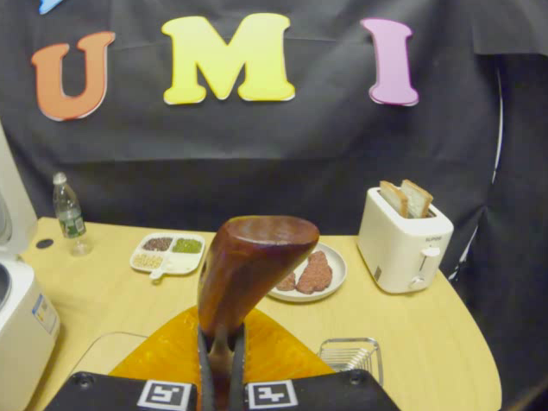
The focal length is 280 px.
Tell me how far into the scene the spot at pixel x=165, y=253 sits, measured from the camera. I need it in cm. 58.7
Verify: the toaster @ x=404, y=248 has smaller depth from the camera than the point @ x=250, y=265. No.
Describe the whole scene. A light wood table holds a clear bottle, a divided white dish with different foods, a white plate of brown meat-like pieces, and a white toaster with bread in it. Part of a white appliance is at the left edge, and the gripper with black-and-white markers is in the foreground with a shiny brown object. Behind the table hangs a black sheet with orange, yellow and purple letters.
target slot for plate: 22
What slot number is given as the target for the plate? The target slot for the plate is 22.
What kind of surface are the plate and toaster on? A light wooden table.
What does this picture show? A gripper camera's view of a light wooden table with food, a bottle and a white toaster holding bread, in front of a black backdrop with colourful letters.
Camera distance of the spot at pixel x=155, y=33? I need it in cm. 59.7
